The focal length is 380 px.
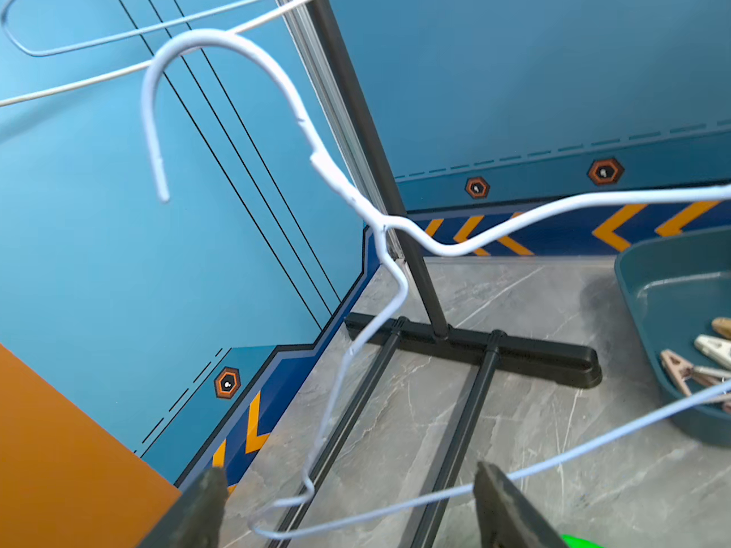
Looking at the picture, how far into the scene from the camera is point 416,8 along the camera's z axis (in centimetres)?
56.6

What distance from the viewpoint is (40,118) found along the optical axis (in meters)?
0.39

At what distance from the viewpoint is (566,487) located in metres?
0.40

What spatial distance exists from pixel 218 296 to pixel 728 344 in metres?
0.62

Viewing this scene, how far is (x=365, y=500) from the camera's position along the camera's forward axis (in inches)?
18.46

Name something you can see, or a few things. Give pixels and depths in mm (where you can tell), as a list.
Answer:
- hanger (332, 169)
- rack (467, 343): 544 mm

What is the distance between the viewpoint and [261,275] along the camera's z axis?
2.027ft

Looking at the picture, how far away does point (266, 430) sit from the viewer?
626 mm

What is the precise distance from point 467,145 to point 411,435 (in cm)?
45.6

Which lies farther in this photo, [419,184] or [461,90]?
[419,184]

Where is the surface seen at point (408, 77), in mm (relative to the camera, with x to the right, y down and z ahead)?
(71, -310, 640)

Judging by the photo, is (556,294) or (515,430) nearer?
(515,430)

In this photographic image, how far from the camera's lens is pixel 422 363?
0.59m

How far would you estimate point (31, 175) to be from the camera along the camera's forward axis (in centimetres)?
38.2

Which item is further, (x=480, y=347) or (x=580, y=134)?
(x=580, y=134)

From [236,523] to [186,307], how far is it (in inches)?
11.24

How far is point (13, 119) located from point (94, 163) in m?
0.08

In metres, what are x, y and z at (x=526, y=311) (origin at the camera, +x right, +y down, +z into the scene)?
(0.245, 0.053, 0.590)
